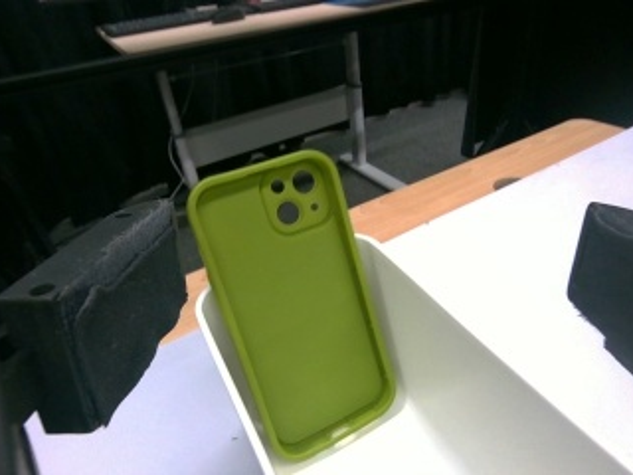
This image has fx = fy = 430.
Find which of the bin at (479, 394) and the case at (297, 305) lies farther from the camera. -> case
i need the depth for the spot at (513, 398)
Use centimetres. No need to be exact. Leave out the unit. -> 16
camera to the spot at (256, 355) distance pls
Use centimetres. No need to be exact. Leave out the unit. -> 22
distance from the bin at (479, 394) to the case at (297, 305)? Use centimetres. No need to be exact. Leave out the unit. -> 10
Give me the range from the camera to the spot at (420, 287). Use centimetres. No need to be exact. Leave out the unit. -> 20
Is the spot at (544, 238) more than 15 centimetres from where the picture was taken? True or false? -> True.
